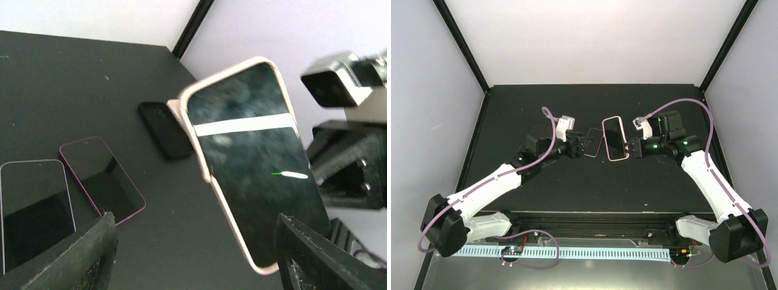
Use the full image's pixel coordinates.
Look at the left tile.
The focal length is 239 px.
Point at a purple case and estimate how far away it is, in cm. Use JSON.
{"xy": [103, 181], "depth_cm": 35.6}
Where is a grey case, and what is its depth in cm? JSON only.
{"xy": [36, 205], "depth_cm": 28.8}
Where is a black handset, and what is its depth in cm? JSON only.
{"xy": [164, 128], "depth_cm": 51.5}
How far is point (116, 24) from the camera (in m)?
0.60
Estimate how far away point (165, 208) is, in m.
0.39
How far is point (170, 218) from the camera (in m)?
0.39
